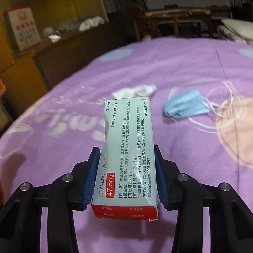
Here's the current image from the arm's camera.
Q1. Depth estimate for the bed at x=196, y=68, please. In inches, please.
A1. The depth is 12.9 in.

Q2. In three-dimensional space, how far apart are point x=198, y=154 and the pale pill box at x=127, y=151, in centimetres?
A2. roughly 10.8 cm

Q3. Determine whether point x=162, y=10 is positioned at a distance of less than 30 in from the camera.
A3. No

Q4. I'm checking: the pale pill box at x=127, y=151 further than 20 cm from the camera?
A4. No

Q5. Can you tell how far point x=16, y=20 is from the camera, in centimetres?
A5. 39.2 cm from the camera.

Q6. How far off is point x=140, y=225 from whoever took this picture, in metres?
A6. 0.125 m.

